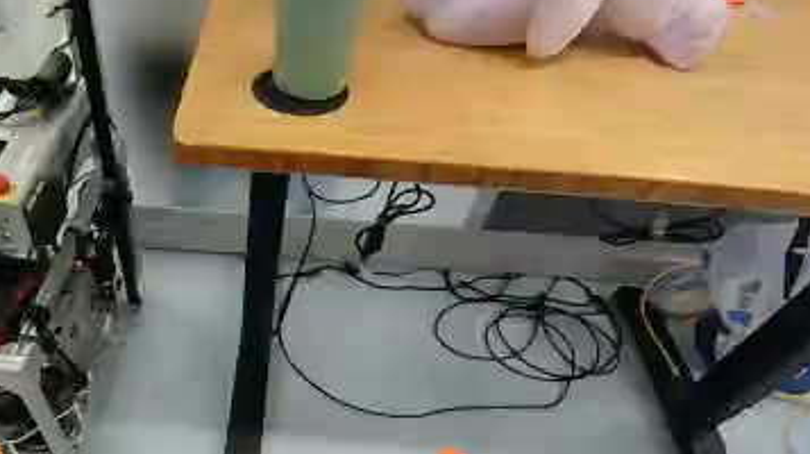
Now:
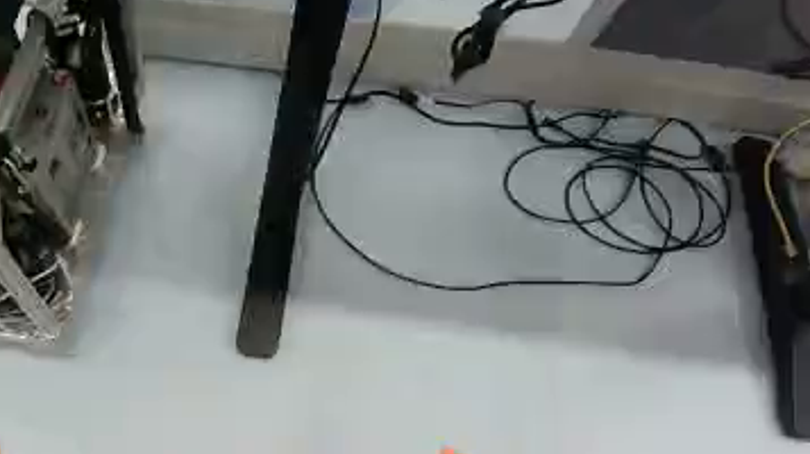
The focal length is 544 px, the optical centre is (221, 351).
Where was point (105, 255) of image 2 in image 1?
[109, 402]
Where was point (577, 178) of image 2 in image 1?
[492, 325]
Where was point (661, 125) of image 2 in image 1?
[553, 282]
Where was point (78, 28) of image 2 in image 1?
[94, 233]
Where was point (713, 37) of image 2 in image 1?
[572, 217]
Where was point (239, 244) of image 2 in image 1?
[221, 388]
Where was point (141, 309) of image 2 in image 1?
[141, 445]
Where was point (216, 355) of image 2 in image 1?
out of view
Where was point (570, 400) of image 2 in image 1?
out of view
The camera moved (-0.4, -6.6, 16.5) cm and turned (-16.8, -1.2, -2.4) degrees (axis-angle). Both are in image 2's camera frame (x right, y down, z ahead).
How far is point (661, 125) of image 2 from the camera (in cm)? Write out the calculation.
Same point in image 1: (553, 282)
Lens distortion: too large to triangulate
Estimated depth ≈ 102.0 cm
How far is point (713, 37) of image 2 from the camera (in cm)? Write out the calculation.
Same point in image 1: (572, 217)
Lens distortion: too large to triangulate
Estimated depth ≈ 86.1 cm
